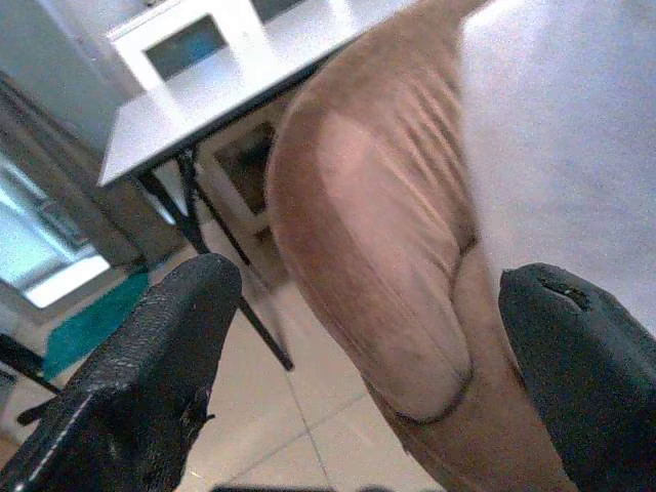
does the camera sit more than 300 millimetres from the spot at pixel x=324, y=81
Write 1 for yes and 0 for no. 1
Distance of the spot at pixel x=388, y=22 from the lens? 699 millimetres.
The spot at pixel x=394, y=14 vs the spot at pixel x=302, y=131: is the first one nearer the camera? Write 1 for yes and 0 for no. 0
Say the depth of the spot at pixel x=374, y=89. 642 millimetres.
From the viewpoint of this shot, is the spot at pixel x=384, y=344 under 300 millimetres away? Write 1 for yes and 0 for no. 0
Estimate how far from the lens the spot at pixel x=433, y=130 is. 660 millimetres.
